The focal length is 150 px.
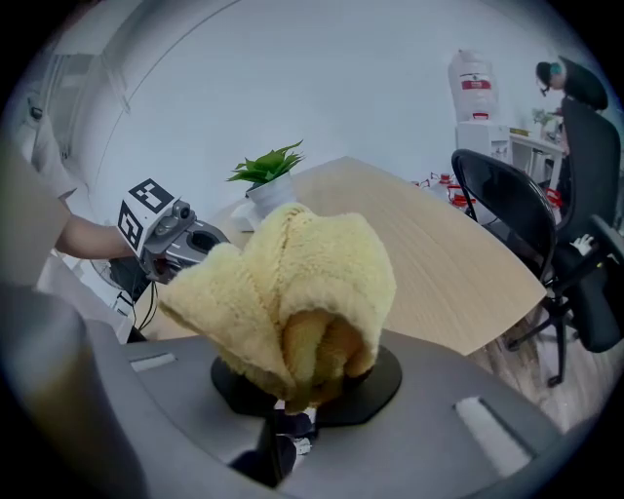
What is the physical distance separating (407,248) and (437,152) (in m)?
1.17

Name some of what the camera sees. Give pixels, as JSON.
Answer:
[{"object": "cloth", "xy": [292, 283]}]

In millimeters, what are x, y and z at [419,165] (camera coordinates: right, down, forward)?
(741, -555, 807)

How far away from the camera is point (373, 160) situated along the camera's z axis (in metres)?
0.83

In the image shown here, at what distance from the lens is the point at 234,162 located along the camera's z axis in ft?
2.72

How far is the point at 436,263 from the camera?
0.12 meters

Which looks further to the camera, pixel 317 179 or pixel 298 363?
pixel 317 179

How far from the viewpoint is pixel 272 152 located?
0.740 ft

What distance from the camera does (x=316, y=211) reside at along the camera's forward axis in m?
0.31

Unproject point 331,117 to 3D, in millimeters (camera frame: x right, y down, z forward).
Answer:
(115, -744, 690)

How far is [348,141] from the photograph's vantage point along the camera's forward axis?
773 millimetres

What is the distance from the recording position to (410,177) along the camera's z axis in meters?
0.86

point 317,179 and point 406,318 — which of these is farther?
point 317,179

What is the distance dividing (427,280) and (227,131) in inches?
44.88

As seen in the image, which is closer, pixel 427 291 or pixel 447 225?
pixel 427 291

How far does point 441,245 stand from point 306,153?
0.91 meters

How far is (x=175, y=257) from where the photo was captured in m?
0.15

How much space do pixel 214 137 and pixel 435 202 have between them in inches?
45.67
